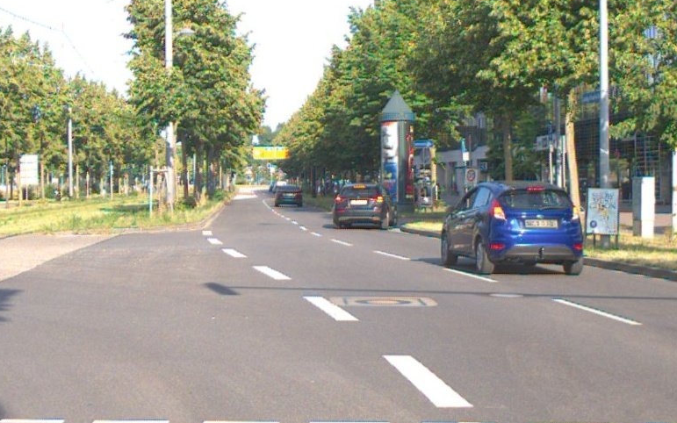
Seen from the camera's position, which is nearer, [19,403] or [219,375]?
[19,403]

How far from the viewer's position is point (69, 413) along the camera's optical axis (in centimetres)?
920

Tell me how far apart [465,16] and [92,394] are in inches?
1204

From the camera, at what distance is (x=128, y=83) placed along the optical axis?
49009 millimetres

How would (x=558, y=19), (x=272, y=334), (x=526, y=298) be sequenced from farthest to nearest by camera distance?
1. (x=558, y=19)
2. (x=526, y=298)
3. (x=272, y=334)

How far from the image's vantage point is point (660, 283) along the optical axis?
21183mm

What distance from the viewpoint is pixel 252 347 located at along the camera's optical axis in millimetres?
12739

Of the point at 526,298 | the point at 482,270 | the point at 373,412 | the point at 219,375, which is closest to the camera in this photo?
the point at 373,412

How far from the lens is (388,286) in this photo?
1966 cm

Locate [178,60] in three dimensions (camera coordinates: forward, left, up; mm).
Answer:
(60731, 6888, 6197)

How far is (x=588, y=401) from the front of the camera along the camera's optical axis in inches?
390

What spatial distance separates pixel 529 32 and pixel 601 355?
26.3 metres

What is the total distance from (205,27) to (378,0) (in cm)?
2261

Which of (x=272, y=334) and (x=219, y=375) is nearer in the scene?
(x=219, y=375)

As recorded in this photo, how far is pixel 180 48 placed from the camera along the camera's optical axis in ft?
188

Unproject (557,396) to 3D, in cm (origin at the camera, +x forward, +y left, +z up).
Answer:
(1014, -154, -124)

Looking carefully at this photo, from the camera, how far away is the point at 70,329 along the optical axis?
1400 cm

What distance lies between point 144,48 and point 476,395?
4797cm

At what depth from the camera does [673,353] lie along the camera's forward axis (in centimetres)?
1264

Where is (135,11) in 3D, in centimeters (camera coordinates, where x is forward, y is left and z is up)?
(5773, 834, 783)

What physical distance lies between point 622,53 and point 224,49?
97.7 feet

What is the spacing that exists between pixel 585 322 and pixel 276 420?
23.5ft

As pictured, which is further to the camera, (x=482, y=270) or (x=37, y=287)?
(x=482, y=270)
